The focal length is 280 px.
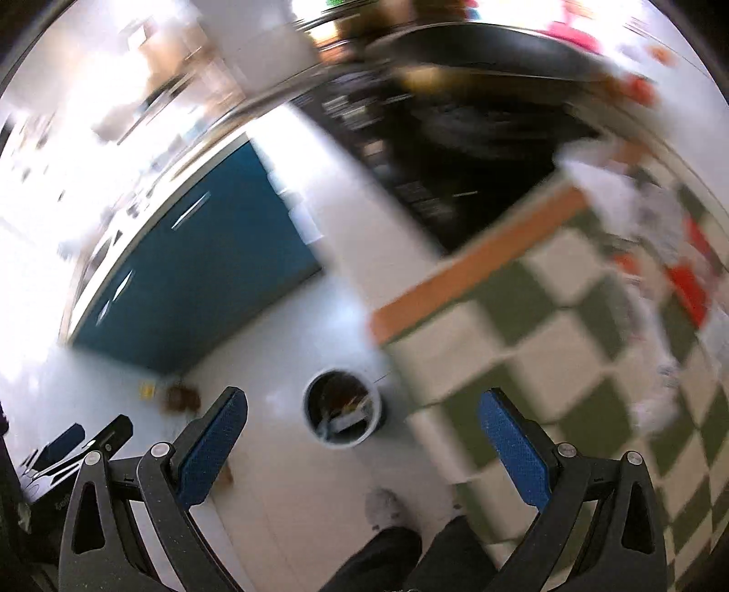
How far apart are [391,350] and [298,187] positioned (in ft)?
1.008

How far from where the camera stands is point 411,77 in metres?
0.234

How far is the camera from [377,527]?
29.37 inches

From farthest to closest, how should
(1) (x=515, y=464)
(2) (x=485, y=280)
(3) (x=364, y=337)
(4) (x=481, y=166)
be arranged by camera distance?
(3) (x=364, y=337)
(4) (x=481, y=166)
(2) (x=485, y=280)
(1) (x=515, y=464)

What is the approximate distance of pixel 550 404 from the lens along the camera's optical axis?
0.189 meters

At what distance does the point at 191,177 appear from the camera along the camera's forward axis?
0.648 metres

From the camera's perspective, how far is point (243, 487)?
101.1 cm

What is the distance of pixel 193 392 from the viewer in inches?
50.42

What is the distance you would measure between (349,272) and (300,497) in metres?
1.050

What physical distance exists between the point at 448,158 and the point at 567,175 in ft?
0.545

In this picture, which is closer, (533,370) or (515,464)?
(515,464)

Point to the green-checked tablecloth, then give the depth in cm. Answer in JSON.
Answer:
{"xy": [546, 345], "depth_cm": 20.8}

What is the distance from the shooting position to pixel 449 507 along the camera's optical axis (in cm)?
77.0

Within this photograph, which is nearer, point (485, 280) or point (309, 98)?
point (485, 280)

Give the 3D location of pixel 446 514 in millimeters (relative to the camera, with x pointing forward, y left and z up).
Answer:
(760, -295, -725)

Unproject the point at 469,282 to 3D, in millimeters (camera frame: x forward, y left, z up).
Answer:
(256, -102, 28)

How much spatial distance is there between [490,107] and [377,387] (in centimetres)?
96.4

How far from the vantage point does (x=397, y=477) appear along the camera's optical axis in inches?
34.39
